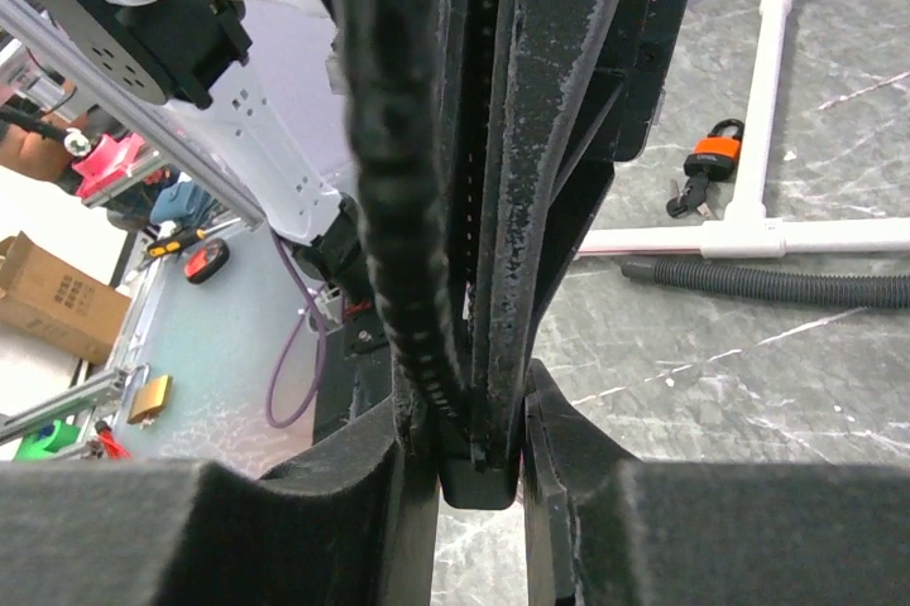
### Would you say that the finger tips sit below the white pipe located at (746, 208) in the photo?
Yes

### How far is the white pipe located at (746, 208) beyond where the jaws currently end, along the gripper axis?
29.4 centimeters

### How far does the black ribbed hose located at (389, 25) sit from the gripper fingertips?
11.2 centimeters

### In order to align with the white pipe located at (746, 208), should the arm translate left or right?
Right

